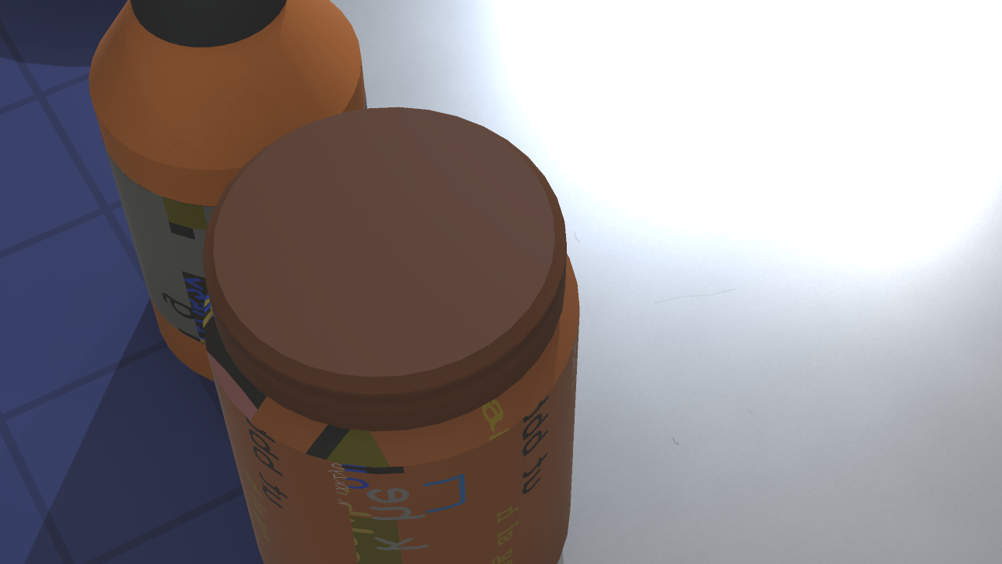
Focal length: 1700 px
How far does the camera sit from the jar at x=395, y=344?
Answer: 10.7 in.
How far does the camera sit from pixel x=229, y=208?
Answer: 11.3 in.
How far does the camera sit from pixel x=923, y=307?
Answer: 15.6 in.
